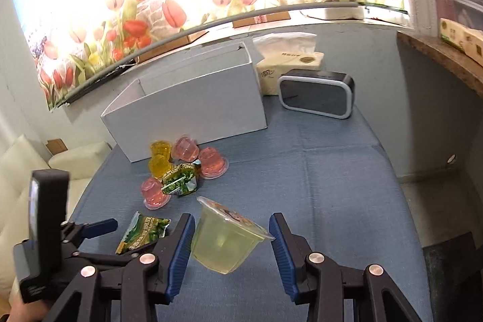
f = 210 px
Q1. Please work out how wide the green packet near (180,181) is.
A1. 4.9 cm.

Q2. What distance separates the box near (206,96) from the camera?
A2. 30.6 cm.

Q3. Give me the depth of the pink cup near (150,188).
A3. 27.4 cm.

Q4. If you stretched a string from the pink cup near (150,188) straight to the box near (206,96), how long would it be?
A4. 16.2 cm.

